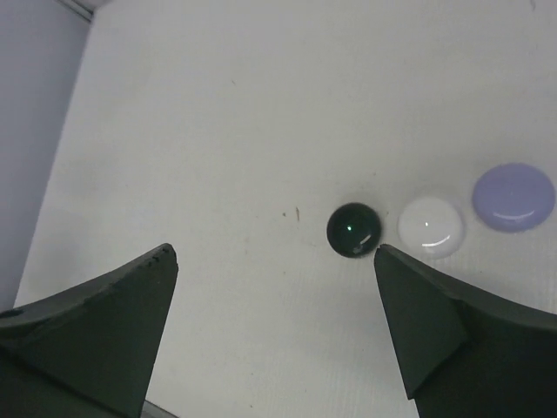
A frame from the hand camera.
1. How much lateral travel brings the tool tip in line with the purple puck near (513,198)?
166 millimeters right
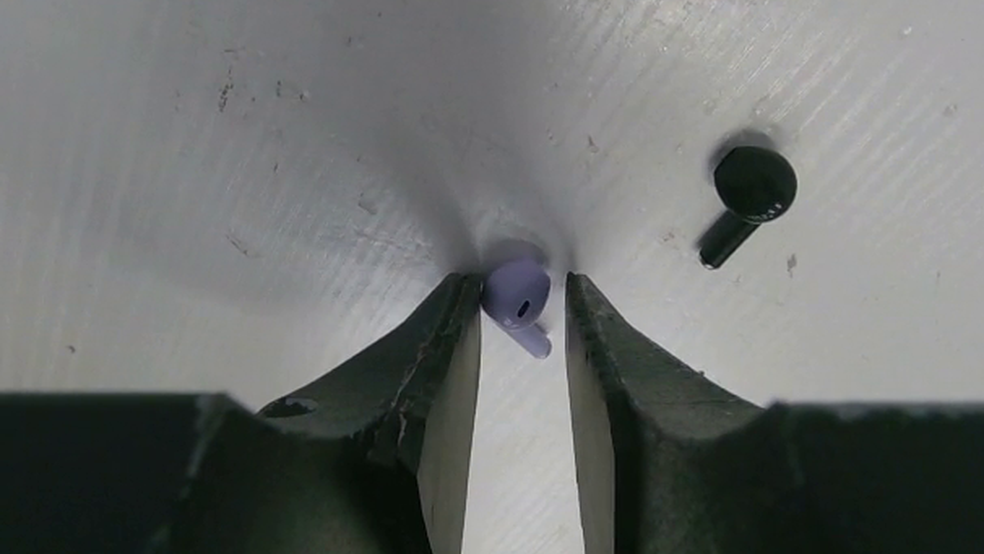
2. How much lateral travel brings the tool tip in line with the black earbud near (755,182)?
49 millimeters right
